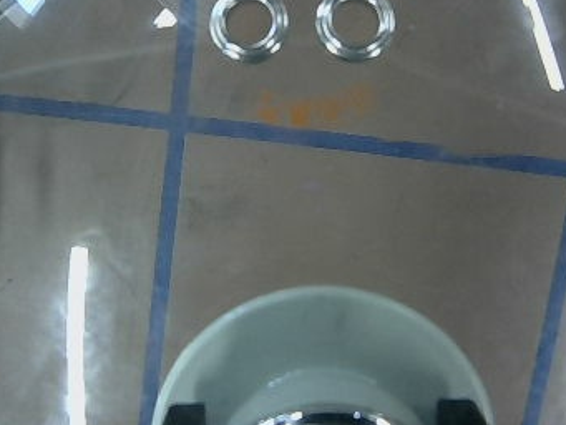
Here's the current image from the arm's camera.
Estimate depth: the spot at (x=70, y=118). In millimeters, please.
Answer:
376 millimeters.
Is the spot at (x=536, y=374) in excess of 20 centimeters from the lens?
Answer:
Yes.
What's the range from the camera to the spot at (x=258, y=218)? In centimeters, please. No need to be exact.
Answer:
44 centimeters.
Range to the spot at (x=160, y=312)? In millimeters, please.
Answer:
438 millimeters.
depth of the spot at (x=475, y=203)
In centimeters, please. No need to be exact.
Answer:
46 centimeters.
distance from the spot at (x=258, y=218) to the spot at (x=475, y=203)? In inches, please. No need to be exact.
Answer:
5 inches.
